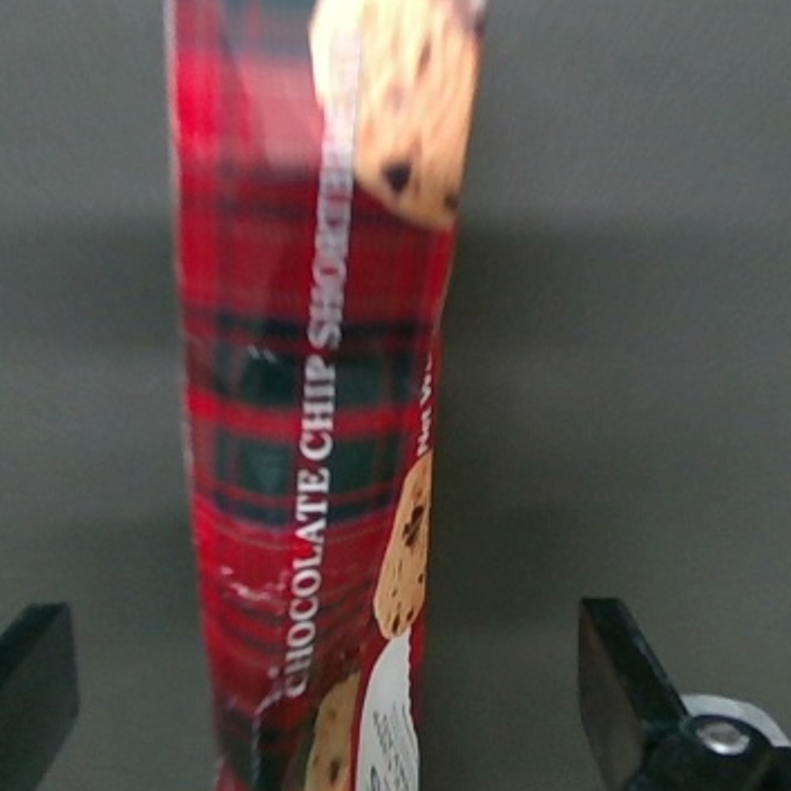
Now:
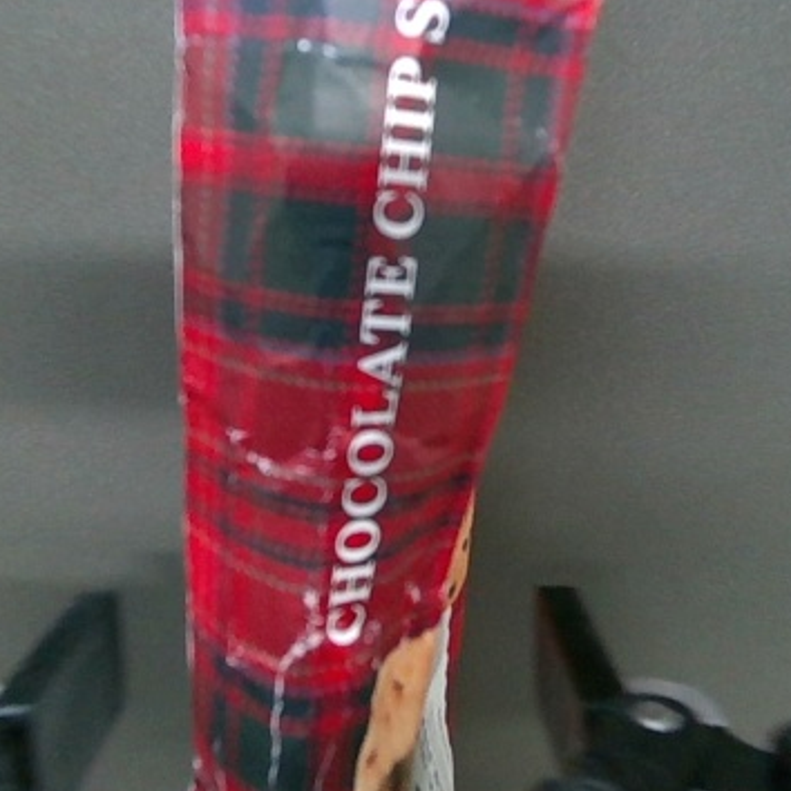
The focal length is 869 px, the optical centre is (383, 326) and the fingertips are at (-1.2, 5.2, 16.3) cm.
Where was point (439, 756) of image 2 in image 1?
[401, 742]
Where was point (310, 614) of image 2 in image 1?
[273, 680]
